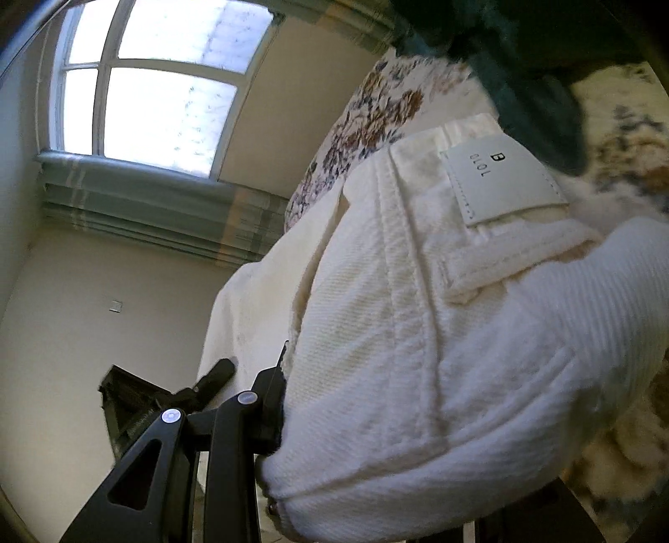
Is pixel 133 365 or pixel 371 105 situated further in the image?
pixel 133 365

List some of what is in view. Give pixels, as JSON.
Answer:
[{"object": "pants", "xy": [418, 317]}, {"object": "white brand label", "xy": [501, 183]}, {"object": "window", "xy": [159, 84]}]

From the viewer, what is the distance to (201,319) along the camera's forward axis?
1.765m

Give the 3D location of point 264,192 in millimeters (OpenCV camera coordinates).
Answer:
(-429, -572, 1508)

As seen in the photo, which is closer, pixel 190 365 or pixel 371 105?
pixel 371 105

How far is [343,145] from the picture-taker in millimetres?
495

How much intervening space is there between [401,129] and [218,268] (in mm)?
1885

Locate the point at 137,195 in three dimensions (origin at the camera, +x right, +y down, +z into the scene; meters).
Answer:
(-1.270, -0.569, 1.231)

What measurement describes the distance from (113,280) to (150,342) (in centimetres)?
59.9

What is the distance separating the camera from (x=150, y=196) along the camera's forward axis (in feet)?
4.174

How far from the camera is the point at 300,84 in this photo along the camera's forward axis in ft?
3.089

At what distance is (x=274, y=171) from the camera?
54.00 inches

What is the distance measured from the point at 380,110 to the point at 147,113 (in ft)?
4.938

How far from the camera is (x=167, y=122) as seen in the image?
106.8cm

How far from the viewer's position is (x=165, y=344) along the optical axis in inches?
59.59

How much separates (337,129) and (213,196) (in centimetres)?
115.9

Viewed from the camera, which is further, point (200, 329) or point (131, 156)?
point (200, 329)

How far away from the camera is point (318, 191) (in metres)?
0.569
